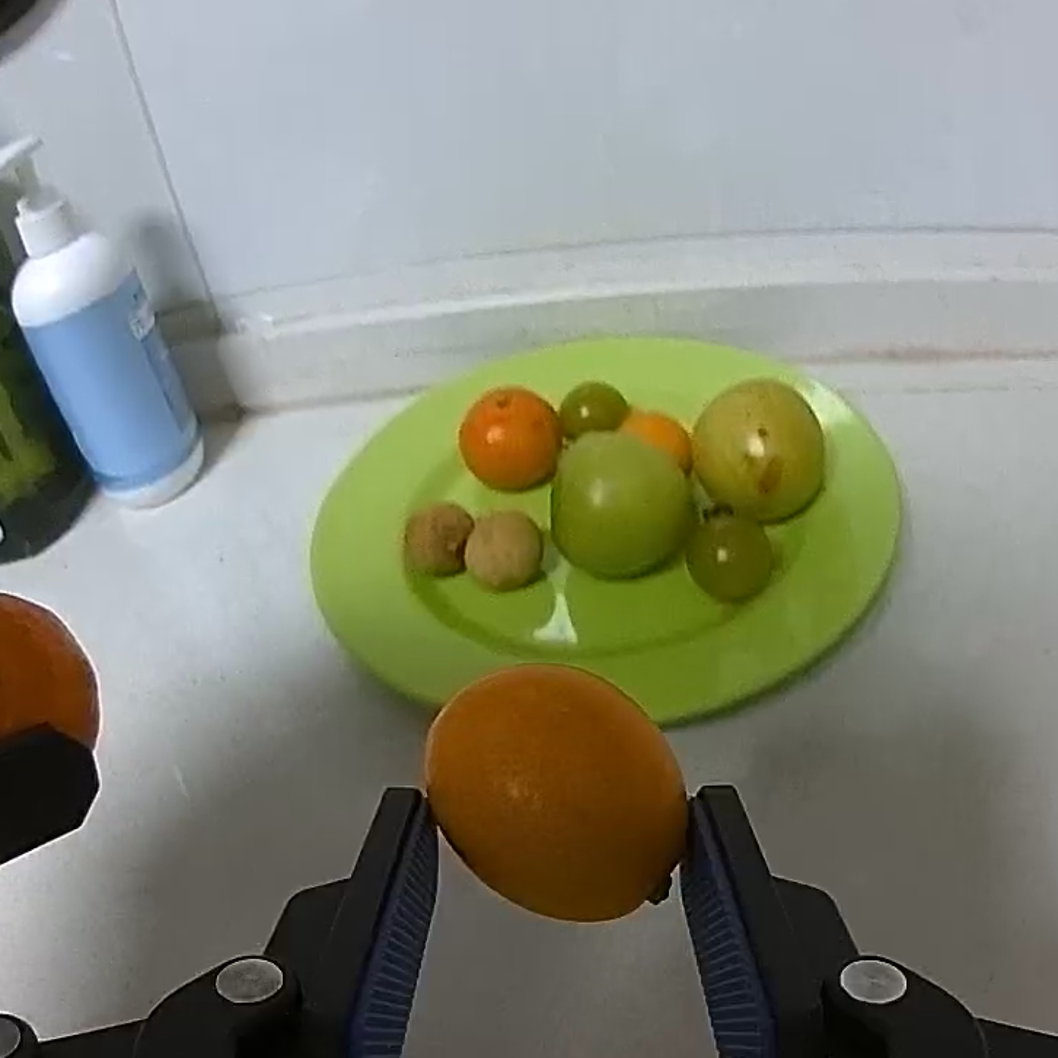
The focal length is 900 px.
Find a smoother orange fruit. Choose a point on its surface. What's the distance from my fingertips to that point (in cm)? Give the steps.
Where the fingertips would meet: at (563, 816), depth ≈ 12.9 cm
Smoother orange fruit: at (557, 793), depth ≈ 10.6 cm
Forward = object depth - fingertip depth = 10.6 - 12.9 = -2.3 cm
Right of the fingertips ≈ -0.1 cm
Down from the fingertips ≈ -1.0 cm
Distance = sqrt(forward^2 + right^2 + down^2) = sqrt((-2.3)^2 + (-0.1)^2 + (-1.0)^2) = 2.5 cm
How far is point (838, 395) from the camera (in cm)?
39.2
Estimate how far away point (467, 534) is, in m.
0.324
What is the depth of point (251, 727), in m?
0.301
